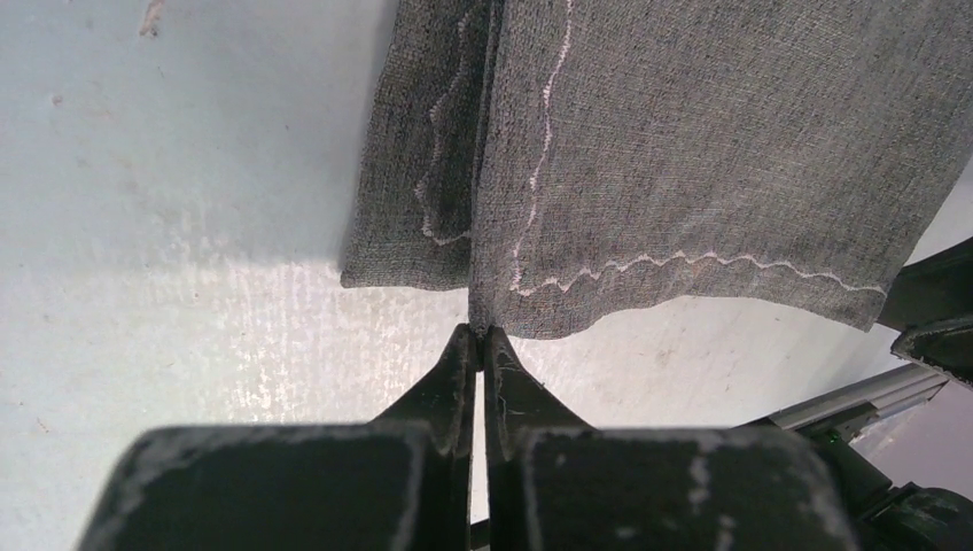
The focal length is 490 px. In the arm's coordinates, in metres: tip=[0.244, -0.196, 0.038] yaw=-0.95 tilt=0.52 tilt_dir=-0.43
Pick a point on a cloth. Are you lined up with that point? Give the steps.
Cloth: at (710, 148)
Where the gripper would land: (451, 291)
Gap right in the picture ≈ 0.102 m
Gap up in the picture ≈ 0.034 m
Picture right, in the arm's axes = (cos(yaw), sin(yaw)) = (cos(-0.95), sin(-0.95)) = (0.582, -0.813)
Picture up, in the arm's axes = (-sin(yaw), cos(yaw)) = (0.813, 0.582)
Move = gap right · picture right + gap up · picture up = 0.102 · (0.582, -0.813) + 0.034 · (0.813, 0.582) = (0.087, -0.063) m
Target = tip + move = (0.244, -0.196) + (0.087, -0.063) = (0.331, -0.259) m
Length of the move = √(0.087² + (-0.063)²) = 0.107 m
Lined up (within 0.02 m)? 0.107 ≥ 0.02, so no
